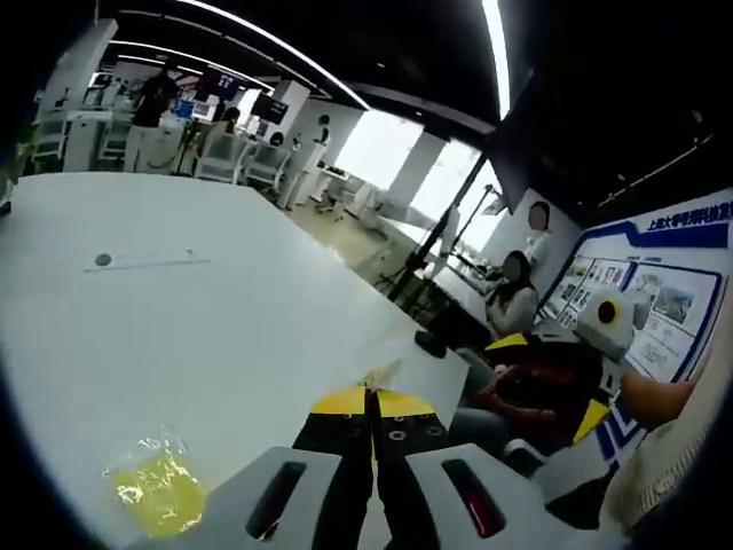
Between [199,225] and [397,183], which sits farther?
[397,183]

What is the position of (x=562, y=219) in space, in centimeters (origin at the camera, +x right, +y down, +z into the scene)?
(361.0, -104.7, 342.7)

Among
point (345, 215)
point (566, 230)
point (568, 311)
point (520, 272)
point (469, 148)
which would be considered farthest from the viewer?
point (345, 215)

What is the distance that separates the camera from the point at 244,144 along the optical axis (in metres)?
2.02

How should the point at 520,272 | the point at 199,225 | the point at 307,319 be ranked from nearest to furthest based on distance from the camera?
1. the point at 307,319
2. the point at 199,225
3. the point at 520,272

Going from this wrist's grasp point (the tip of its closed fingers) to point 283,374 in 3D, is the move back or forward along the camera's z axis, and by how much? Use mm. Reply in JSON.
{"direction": "forward", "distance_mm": 198}

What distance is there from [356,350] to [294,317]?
0.448 feet

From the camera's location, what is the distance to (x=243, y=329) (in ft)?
1.15

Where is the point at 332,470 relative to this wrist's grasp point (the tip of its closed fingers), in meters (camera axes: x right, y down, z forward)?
(-0.008, 0.002, -0.076)

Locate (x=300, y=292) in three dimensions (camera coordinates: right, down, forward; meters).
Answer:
(-0.161, 0.040, 0.535)

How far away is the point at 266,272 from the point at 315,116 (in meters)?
6.67

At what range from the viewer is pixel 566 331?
206 millimetres

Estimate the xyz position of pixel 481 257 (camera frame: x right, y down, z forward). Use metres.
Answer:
(2.080, -0.335, 4.243)

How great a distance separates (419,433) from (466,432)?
87.2cm

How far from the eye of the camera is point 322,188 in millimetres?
4704

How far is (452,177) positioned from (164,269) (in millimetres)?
4988

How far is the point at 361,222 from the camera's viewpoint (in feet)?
16.72

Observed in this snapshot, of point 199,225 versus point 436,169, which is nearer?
point 199,225

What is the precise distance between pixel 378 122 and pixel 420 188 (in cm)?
200.3

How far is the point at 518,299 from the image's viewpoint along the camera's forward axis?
149.5cm

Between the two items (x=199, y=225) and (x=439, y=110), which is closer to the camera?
(x=199, y=225)

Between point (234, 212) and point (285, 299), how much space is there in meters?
0.44

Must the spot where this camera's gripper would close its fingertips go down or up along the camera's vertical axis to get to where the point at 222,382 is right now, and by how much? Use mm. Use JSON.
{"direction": "down", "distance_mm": 90}

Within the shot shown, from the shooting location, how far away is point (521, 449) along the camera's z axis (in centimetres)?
55.1

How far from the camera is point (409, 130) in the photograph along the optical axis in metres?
4.65

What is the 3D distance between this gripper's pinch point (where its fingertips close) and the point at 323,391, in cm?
25.5

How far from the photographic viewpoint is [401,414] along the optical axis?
0.260ft
